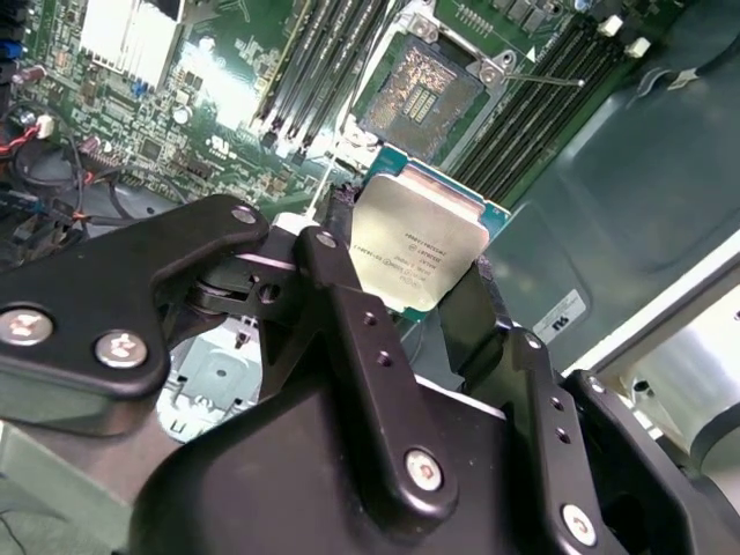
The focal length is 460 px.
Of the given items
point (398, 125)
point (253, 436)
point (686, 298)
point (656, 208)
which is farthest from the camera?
point (398, 125)

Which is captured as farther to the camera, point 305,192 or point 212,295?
point 305,192

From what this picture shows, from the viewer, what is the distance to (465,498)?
7.1cm

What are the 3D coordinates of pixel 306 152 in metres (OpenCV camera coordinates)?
(-0.039, -0.078, 0.291)

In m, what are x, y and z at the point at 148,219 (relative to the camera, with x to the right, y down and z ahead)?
(-0.042, -0.011, 0.087)

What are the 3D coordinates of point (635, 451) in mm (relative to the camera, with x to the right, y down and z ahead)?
(56, 37, 95)

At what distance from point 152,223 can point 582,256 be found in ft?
0.67

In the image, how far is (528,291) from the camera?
252 mm

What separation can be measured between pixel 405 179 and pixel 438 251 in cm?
2.5

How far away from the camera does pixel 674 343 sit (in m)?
0.35

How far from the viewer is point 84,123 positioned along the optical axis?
11.20 inches

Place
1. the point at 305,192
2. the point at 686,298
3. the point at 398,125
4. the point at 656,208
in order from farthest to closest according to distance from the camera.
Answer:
the point at 305,192, the point at 398,125, the point at 656,208, the point at 686,298

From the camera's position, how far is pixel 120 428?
61 mm

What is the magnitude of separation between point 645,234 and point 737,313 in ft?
0.70

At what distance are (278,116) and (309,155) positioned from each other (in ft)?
0.10

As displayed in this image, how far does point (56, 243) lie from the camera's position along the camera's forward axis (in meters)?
0.26

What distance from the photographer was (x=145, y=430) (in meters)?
0.06

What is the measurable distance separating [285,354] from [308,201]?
222 millimetres

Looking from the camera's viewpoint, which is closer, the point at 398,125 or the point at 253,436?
the point at 253,436

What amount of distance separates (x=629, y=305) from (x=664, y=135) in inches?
3.85

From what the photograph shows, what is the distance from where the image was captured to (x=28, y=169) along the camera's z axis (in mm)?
294

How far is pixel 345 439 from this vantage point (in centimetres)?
6.9

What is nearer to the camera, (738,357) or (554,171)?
(554,171)
